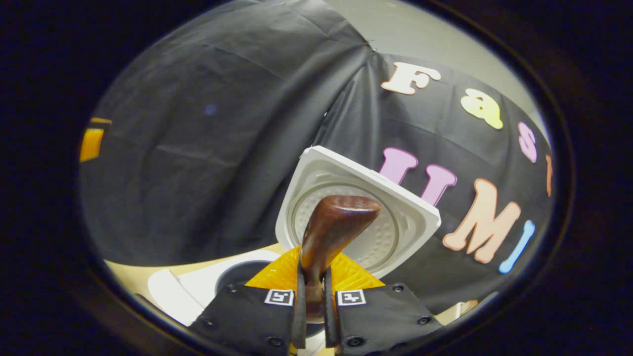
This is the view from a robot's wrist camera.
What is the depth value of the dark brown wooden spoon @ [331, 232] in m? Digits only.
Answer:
0.073
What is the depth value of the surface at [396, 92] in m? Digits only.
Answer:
0.549
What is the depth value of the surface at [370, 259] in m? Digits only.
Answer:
0.207
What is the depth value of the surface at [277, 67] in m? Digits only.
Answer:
0.524
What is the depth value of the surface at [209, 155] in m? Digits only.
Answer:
0.555
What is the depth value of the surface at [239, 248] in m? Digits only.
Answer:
0.798
